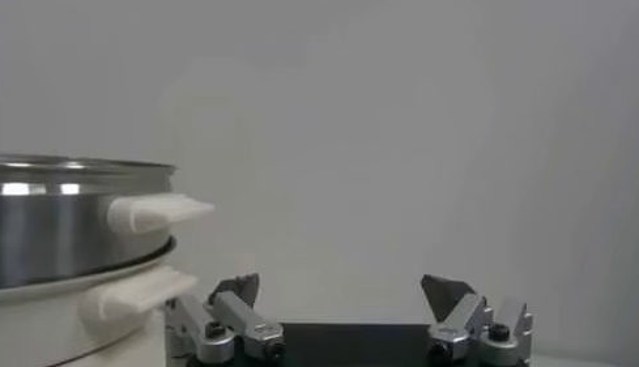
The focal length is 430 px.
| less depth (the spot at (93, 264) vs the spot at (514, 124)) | The spot at (93, 264) |
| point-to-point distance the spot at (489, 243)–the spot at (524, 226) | 0.05 m |
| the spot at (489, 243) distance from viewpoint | 0.57 m |
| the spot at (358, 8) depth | 0.58 m |
